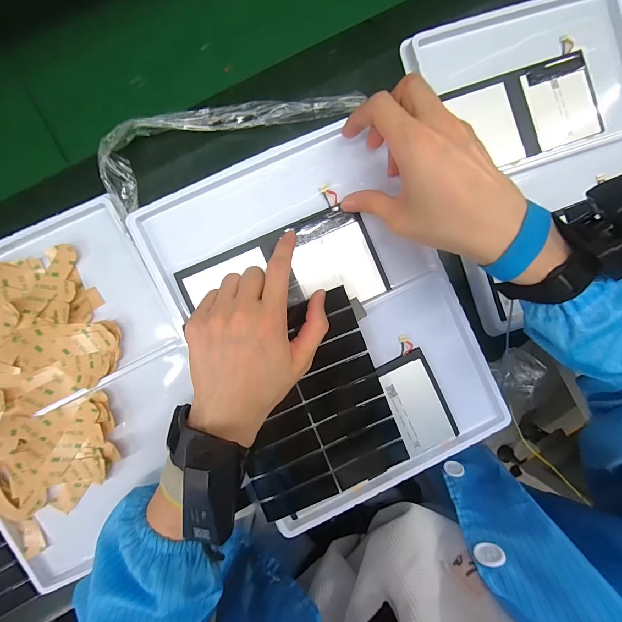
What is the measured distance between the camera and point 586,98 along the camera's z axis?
354 mm

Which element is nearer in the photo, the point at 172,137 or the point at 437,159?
the point at 437,159

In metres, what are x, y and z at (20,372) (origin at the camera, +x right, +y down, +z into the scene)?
(-0.272, 0.057, 0.293)

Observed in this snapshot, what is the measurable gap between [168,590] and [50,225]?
0.322 m

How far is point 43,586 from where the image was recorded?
0.311m

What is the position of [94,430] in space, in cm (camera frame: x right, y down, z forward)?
(-20.7, 11.4, 30.2)

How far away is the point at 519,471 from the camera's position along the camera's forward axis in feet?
3.450

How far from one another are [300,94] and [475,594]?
44.9cm

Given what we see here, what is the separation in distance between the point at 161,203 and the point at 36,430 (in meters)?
0.243

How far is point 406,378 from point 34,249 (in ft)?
1.220

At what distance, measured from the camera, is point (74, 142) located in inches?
12.21

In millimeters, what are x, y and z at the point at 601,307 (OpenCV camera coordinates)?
(196, -3, 220)

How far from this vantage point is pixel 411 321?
30.4cm

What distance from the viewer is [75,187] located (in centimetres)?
32.2

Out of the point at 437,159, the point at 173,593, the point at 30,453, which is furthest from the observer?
the point at 30,453

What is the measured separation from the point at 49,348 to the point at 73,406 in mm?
60

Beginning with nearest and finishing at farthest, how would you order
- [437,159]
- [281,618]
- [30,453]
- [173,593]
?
[437,159] → [173,593] → [281,618] → [30,453]

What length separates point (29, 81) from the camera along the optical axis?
11.93 inches

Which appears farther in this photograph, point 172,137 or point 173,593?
point 172,137

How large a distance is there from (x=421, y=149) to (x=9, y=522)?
1.585ft

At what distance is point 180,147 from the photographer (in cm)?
31.2

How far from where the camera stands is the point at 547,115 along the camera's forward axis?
349 millimetres
